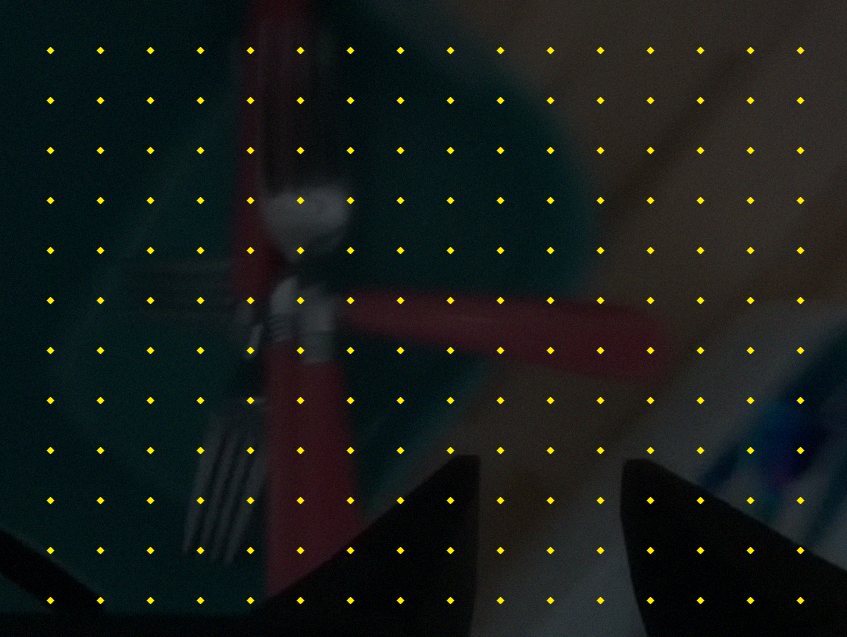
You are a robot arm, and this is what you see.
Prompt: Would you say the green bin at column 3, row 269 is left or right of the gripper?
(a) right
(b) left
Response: b

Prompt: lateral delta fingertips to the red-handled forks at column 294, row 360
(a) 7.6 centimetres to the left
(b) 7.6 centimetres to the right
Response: a

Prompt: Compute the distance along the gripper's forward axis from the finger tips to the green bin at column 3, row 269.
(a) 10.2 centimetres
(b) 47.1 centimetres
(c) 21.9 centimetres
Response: a

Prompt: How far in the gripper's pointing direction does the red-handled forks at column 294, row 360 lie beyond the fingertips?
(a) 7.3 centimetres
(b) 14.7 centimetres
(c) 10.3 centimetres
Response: c

